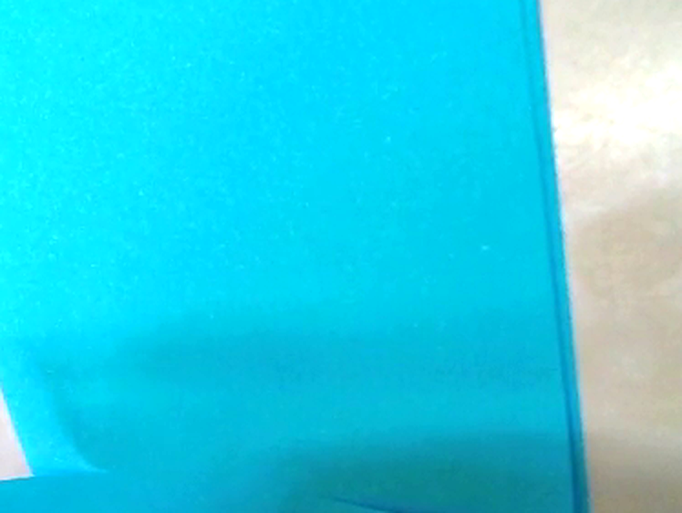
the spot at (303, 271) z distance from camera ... 0.075 metres
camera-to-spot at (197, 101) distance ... 0.078 metres
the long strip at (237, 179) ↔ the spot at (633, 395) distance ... 0.044 metres
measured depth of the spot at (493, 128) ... 0.060 metres
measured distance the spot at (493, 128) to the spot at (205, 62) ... 0.033 metres
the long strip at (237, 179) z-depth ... 0.078 metres
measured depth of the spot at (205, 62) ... 0.076 metres
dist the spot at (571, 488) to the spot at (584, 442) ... 0.005 metres
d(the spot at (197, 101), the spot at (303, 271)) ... 0.022 metres
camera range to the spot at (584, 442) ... 0.062 metres
